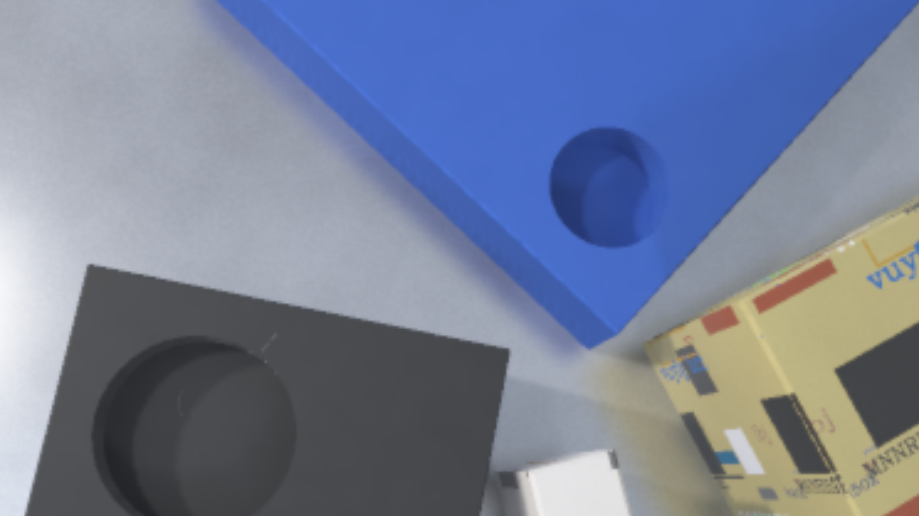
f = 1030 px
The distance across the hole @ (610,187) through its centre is 1 in.
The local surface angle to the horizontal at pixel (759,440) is 90 deg.
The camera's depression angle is 77 deg.
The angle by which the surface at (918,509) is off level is 0 deg.
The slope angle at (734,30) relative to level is 0 deg.
